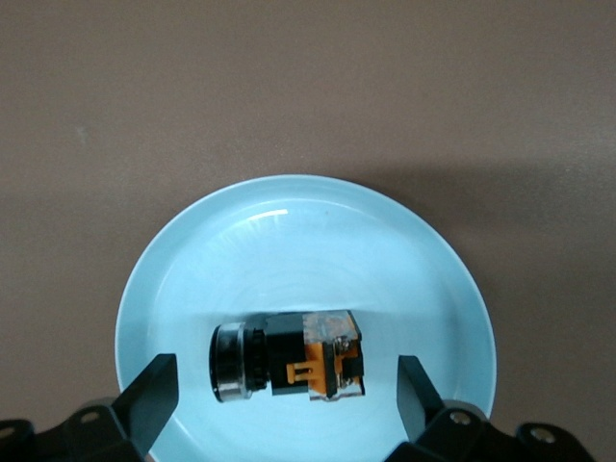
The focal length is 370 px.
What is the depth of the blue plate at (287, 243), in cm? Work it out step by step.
Real span ≈ 17.7 cm
Opposite edges: (118, 318), (488, 318)
Span in pixels = 488 - 118 = 370 px
Distance = focal length · real span / span in pixels = 370 · 17.7 / 370 = 17.7 cm
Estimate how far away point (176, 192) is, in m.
0.20
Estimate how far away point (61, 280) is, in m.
0.21
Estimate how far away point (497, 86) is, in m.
0.17
